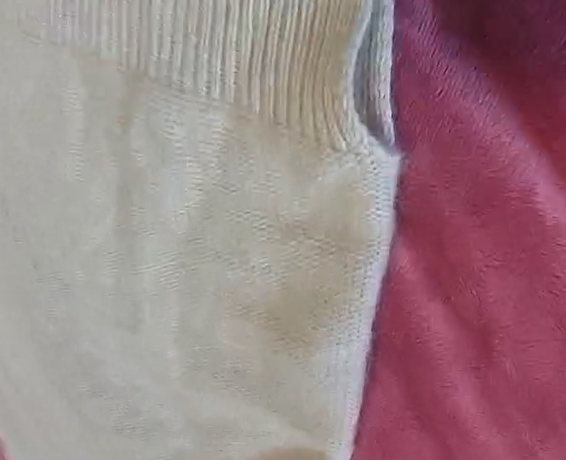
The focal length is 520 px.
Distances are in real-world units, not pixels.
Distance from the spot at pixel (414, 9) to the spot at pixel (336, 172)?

Measured point to point, the spot at pixel (336, 172) and the spot at pixel (414, 9) are 4.3cm apart.

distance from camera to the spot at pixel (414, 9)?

Measured from the camera, the spot at pixel (414, 9) is 10.9cm away.

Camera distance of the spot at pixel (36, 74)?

Along the camera's viewing axis, the spot at pixel (36, 74) is 17.9cm out.

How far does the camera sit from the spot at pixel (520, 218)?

The distance from the camera to the spot at pixel (520, 218) is 11.3cm.

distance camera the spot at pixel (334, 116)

From the viewpoint of this photo, the spot at pixel (334, 116) is 12.1cm away.

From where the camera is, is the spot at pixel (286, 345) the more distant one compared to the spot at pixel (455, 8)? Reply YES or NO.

YES

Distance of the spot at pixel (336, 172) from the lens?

The spot at pixel (336, 172) has a depth from the camera of 12.8cm.

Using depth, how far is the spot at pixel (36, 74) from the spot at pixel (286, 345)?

Taking depth into account, the spot at pixel (36, 74) and the spot at pixel (286, 345) are 13.2cm apart.

